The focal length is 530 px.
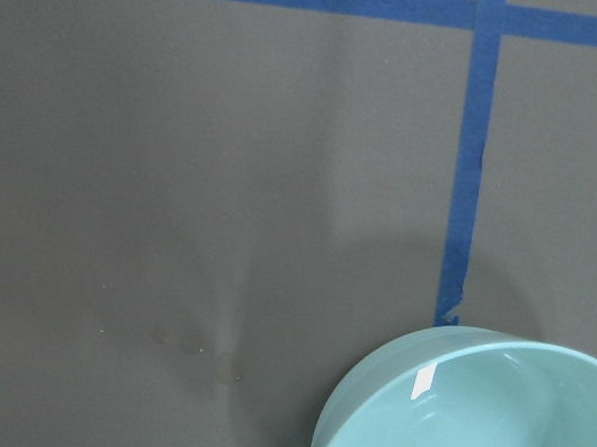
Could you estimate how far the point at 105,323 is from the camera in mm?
183

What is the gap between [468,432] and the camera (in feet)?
0.658

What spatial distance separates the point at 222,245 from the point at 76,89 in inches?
2.70

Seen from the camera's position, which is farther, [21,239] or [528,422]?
[528,422]

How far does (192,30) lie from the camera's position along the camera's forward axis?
0.559 ft

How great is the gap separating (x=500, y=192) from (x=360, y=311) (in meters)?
0.066

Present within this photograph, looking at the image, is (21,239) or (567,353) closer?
(567,353)

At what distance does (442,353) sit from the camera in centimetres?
15.3

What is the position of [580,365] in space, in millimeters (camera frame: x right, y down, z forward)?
(84, 43, 160)

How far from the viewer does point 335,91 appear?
17.8 centimetres

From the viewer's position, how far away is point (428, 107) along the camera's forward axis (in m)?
0.183

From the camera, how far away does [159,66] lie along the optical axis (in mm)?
171

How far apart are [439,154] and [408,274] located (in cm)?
4.4

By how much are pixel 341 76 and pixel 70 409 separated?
0.485 ft

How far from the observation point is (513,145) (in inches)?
7.40

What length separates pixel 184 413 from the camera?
19.1 cm

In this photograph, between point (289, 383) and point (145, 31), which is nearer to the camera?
point (145, 31)

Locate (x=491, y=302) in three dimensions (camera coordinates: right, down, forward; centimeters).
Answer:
(7.1, 2.9, 19.7)

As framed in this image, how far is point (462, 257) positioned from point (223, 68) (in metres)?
0.106

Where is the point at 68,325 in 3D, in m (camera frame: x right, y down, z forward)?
(-0.078, 0.035, 0.181)

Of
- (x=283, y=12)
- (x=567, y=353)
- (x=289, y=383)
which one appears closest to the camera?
(x=567, y=353)

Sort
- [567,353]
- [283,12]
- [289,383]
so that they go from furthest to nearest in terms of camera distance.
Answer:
[289,383]
[283,12]
[567,353]

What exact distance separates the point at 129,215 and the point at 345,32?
0.307ft
